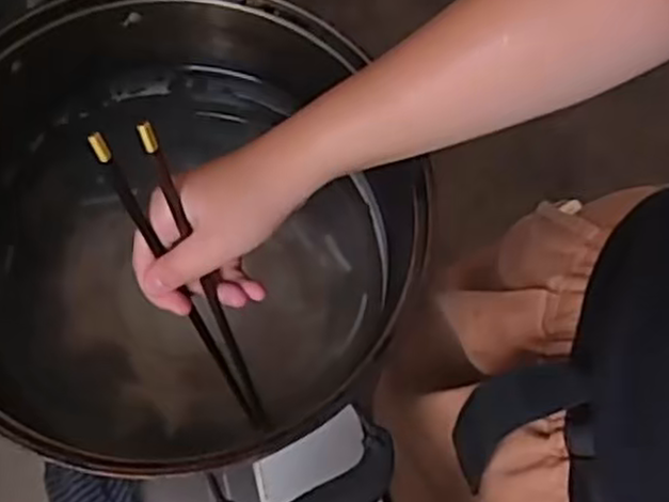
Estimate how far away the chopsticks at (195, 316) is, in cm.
47.6
